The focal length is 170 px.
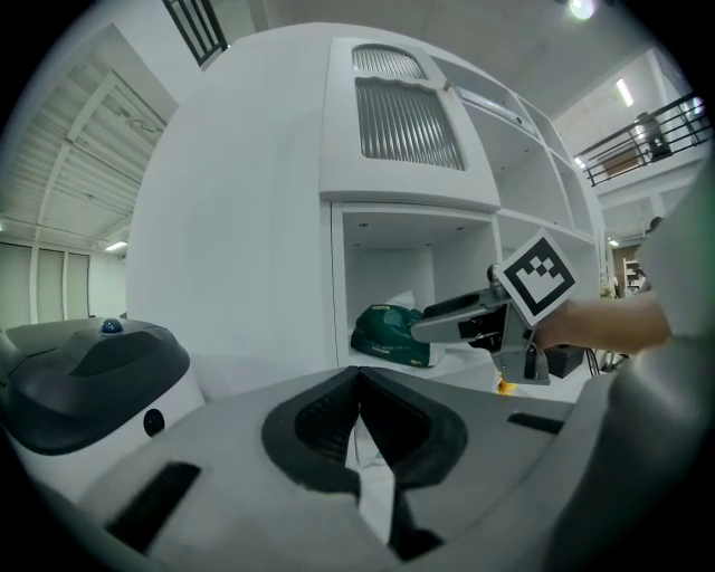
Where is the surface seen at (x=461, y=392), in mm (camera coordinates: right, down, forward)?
(49, 50, 63)

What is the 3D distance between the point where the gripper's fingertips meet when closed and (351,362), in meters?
0.168

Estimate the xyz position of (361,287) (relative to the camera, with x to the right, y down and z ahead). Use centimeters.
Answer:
(1.1, 0.7, 45.3)

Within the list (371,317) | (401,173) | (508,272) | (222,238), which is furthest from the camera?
(222,238)

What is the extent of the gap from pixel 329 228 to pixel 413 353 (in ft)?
0.701

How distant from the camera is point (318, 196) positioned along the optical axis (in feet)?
0.670

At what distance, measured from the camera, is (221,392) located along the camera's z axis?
43.4 centimetres

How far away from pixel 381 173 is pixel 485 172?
19.7 cm

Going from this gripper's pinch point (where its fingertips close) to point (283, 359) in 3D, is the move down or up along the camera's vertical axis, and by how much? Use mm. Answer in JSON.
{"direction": "down", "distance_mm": 164}

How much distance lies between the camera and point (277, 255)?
44.8 centimetres

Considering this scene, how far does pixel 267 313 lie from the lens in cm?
44.5

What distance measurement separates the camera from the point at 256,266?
444 millimetres

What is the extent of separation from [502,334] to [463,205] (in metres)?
0.194

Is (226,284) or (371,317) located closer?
(371,317)

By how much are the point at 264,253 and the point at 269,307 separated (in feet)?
0.519

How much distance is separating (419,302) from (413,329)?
0.280 m

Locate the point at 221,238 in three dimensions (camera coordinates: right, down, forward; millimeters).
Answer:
(-425, -146, 437)

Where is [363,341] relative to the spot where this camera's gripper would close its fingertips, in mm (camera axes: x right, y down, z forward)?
(3, 45, 176)

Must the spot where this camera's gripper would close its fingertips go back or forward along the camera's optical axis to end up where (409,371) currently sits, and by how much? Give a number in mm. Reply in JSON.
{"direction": "forward", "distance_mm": 116}

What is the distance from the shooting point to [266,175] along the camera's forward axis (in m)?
0.445

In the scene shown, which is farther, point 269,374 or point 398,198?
point 269,374

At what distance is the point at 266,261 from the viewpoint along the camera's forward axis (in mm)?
446

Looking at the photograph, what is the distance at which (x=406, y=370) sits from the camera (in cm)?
22.9

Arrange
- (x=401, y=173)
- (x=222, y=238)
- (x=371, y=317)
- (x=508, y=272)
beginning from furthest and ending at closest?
(x=222, y=238) > (x=371, y=317) > (x=401, y=173) > (x=508, y=272)

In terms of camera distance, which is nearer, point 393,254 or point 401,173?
point 401,173

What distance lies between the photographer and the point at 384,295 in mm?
459

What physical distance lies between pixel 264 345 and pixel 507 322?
544mm
